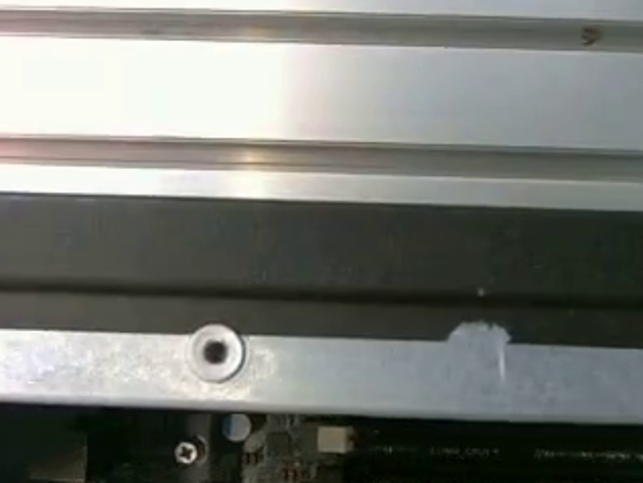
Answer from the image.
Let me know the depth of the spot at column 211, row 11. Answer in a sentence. The spot at column 211, row 11 lies at roughly 25.6 centimeters from the camera.
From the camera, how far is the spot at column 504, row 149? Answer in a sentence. Along the camera's viewing axis, the spot at column 504, row 149 is 24.1 centimeters out.
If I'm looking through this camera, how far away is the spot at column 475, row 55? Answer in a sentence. The image puts the spot at column 475, row 55 at a depth of 24.5 centimeters.
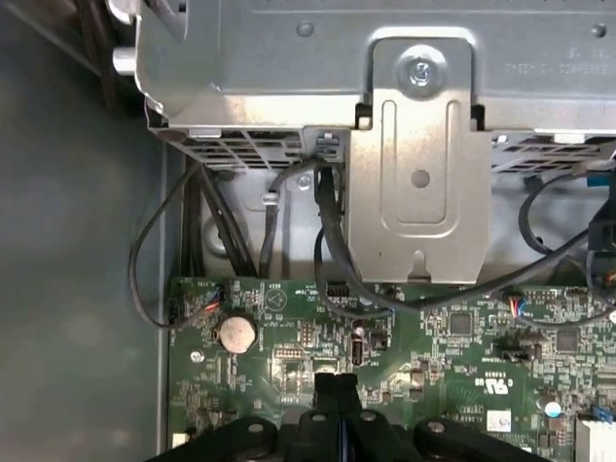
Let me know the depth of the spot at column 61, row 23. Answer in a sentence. The spot at column 61, row 23 lies at roughly 12.4 centimeters from the camera.
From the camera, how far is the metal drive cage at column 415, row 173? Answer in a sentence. Along the camera's viewing axis, the metal drive cage at column 415, row 173 is 13.2 centimeters out.
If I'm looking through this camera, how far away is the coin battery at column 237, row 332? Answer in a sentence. The image puts the coin battery at column 237, row 332 at a depth of 20.9 centimeters.
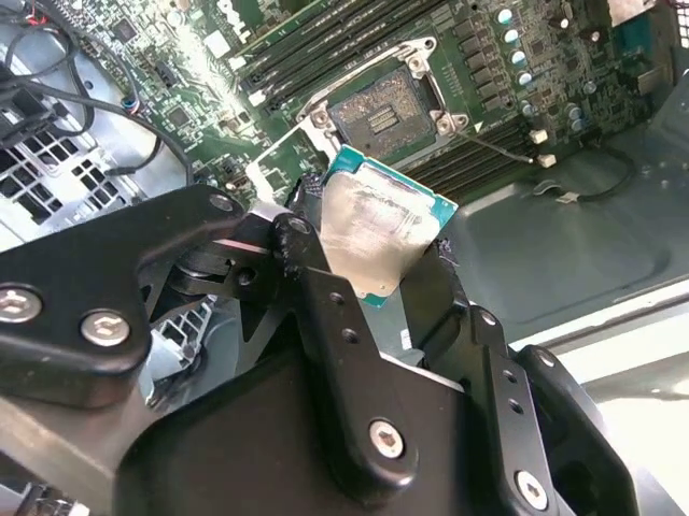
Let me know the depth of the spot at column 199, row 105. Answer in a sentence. The spot at column 199, row 105 lies at roughly 29.1 centimeters from the camera.
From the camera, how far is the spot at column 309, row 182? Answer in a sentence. Along the camera's viewing axis, the spot at column 309, row 182 is 13.4 centimeters out.
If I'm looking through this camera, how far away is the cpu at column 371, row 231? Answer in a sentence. The image puts the cpu at column 371, row 231 at a depth of 14.5 centimeters.
